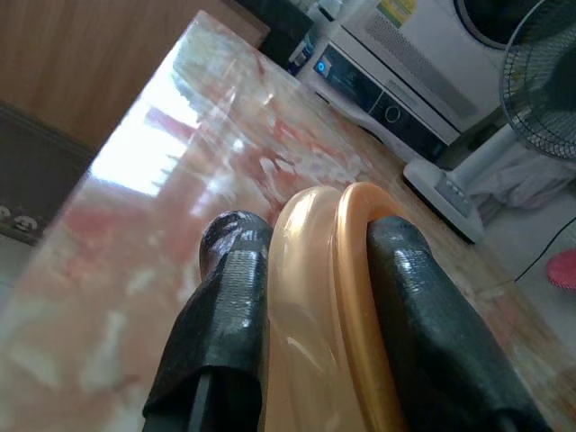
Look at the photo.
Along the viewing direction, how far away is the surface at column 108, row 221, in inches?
7.5 inches

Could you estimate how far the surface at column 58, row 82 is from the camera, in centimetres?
104.6 centimetres

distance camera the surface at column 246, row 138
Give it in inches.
15.4 inches

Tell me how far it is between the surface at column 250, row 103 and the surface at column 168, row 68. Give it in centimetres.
12.2 centimetres

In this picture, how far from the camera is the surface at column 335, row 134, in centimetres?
67.5 centimetres

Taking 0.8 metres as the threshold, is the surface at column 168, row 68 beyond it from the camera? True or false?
false

